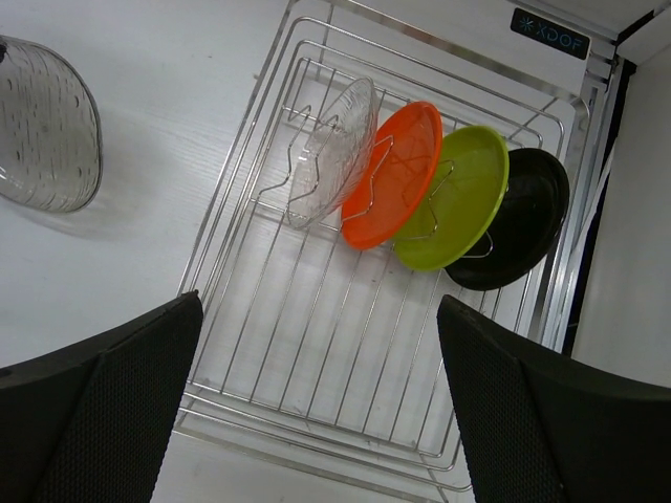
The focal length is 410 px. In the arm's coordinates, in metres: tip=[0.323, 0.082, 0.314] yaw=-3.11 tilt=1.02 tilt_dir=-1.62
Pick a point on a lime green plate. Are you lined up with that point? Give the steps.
Lime green plate: at (469, 183)
Where the gripper would land if lowered straight down: (293, 307)
Error right in the picture ≈ 0.155 m
Error up in the picture ≈ 0.114 m
Picture right, in the arm's axes = (cos(yaw), sin(yaw)) = (cos(-3.11), sin(-3.11)) = (-1.000, -0.032)
Picture up, in the arm's axes = (-sin(yaw), cos(yaw)) = (0.032, -1.000)
Move = error right × picture right + error up × picture up = 0.155 × (-1.000, -0.032) + 0.114 × (0.032, -1.000) = (-0.151, -0.119) m
New position = tip + move = (0.323, 0.082) + (-0.151, -0.119) = (0.172, -0.037) m
Length of the move = √((-0.151)² + (-0.119)²) = 0.192 m
Lined up (within 0.02 m)? 0.192 ≥ 0.02, so no
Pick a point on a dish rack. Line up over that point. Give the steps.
Dish rack: at (318, 377)
Where the gripper would land if lowered straight down: (293, 307)
Error right in the picture ≈ 0.028 m
Error up in the picture ≈ -0.074 m
Picture right, in the arm's axes = (cos(yaw), sin(yaw)) = (cos(-3.11), sin(-3.11)) = (-1.000, -0.032)
Picture up, in the arm's axes = (-sin(yaw), cos(yaw)) = (0.032, -1.000)
Move = error right × picture right + error up × picture up = 0.028 × (-1.000, -0.032) + (-0.074) × (0.032, -1.000) = (-0.030, 0.073) m
New position = tip + move = (0.323, 0.082) + (-0.030, 0.073) = (0.293, 0.155) m
Length of the move = √((-0.030)² + 0.073²) = 0.079 m
Already lined up (within 0.02 m)? 0.079 ≥ 0.02, so no
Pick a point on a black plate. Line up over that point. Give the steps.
Black plate: at (527, 222)
Where the gripper would land if lowered straight down: (293, 307)
Error right in the picture ≈ 0.204 m
Error up in the picture ≈ 0.077 m
Picture right, in the arm's axes = (cos(yaw), sin(yaw)) = (cos(-3.11), sin(-3.11)) = (-1.000, -0.032)
Picture up, in the arm's axes = (-sin(yaw), cos(yaw)) = (0.032, -1.000)
Move = error right × picture right + error up × picture up = 0.204 × (-1.000, -0.032) + 0.077 × (0.032, -1.000) = (-0.202, -0.084) m
New position = tip + move = (0.323, 0.082) + (-0.202, -0.084) = (0.121, -0.002) m
Length of the move = √((-0.202)² + (-0.084)²) = 0.219 m
Already lined up (within 0.02 m)? 0.219 ≥ 0.02, so no
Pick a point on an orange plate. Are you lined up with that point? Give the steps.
Orange plate: at (383, 203)
Where the gripper would land if lowered straight down: (293, 307)
Error right in the picture ≈ 0.077 m
Error up in the picture ≈ 0.096 m
Picture right, in the arm's axes = (cos(yaw), sin(yaw)) = (cos(-3.11), sin(-3.11)) = (-1.000, -0.032)
Picture up, in the arm's axes = (-sin(yaw), cos(yaw)) = (0.032, -1.000)
Move = error right × picture right + error up × picture up = 0.077 × (-1.000, -0.032) + 0.096 × (0.032, -1.000) = (-0.074, -0.098) m
New position = tip + move = (0.323, 0.082) + (-0.074, -0.098) = (0.249, -0.016) m
Length of the move = √((-0.074)² + (-0.098)²) = 0.123 m
Lined up (within 0.02 m)? 0.123 ≥ 0.02, so no
